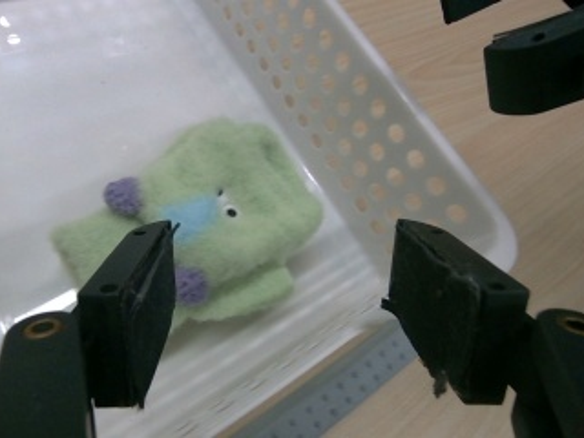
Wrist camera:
The distance from the camera to the spot at (249,101) is 25 centimeters.
The distance between the lens and the spot at (70,194) is 19 centimeters.
From the camera's viewpoint, the farther of the spot at (159,207) and the spot at (68,26) is the spot at (68,26).
